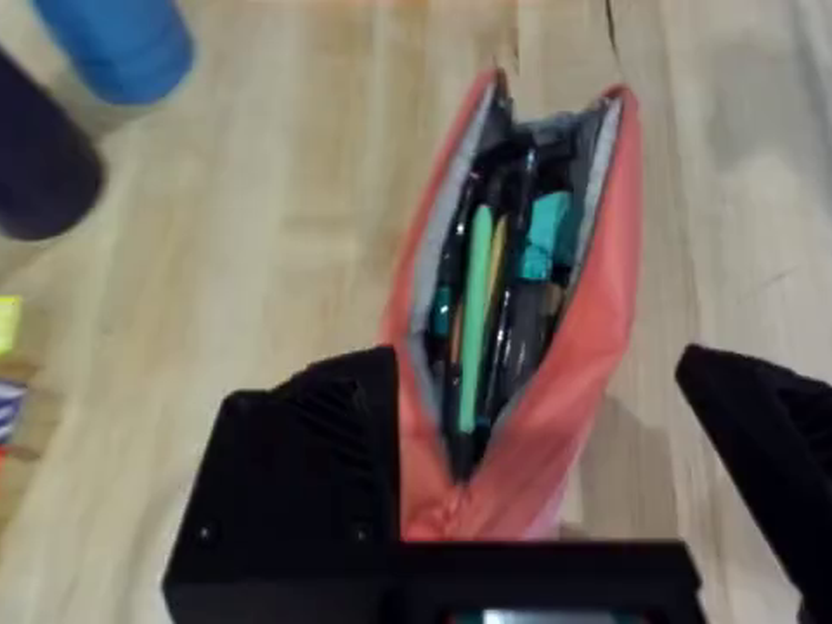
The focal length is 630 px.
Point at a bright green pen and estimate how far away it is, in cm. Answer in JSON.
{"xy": [472, 330], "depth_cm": 28.9}
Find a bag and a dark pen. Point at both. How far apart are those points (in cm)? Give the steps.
Bag: at (591, 260), depth ≈ 25.3 cm
Dark pen: at (522, 207), depth ≈ 31.3 cm
Gap across the image ≈ 3.6 cm
Depth gap = 31.3 - 25.3 = 6.0 cm
Straight-line distance = √(gap across the image² + depth gap²) = √(3.6² + 6.0²) = 7.0 cm
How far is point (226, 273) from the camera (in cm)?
34.9
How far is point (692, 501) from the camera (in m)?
0.300
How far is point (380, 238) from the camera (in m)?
0.353
